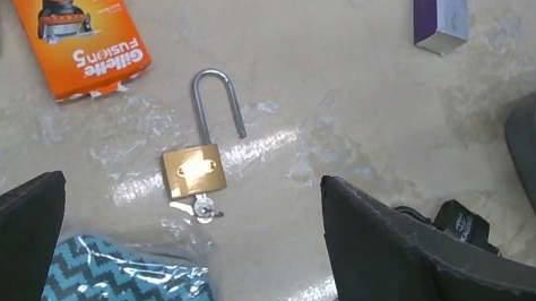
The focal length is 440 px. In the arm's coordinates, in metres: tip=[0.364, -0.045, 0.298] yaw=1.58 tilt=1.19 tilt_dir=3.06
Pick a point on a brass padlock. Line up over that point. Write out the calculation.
Brass padlock: pixel (193, 170)
Spot straight below the gripper: (136, 235)
Gap right in the picture ≈ 0.051 m
Gap up in the picture ≈ 0.061 m
Picture right, in the arm's axes = (cos(yaw), sin(yaw)) = (cos(1.58), sin(1.58)) = (-0.009, 1.000)
Picture up, in the arm's axes = (-sin(yaw), cos(yaw)) = (-1.000, -0.009)
Move = gap right · picture right + gap up · picture up = 0.051 · (-0.009, 1.000) + 0.061 · (-1.000, -0.009) = (-0.061, 0.050) m
Target = tip + move = (0.364, -0.045) + (-0.061, 0.050) = (0.303, 0.005) m
Distance to move = √((-0.061)² + 0.050²) = 0.079 m
Already lined up (within 0.02 m)? 0.079 ≥ 0.02, so no
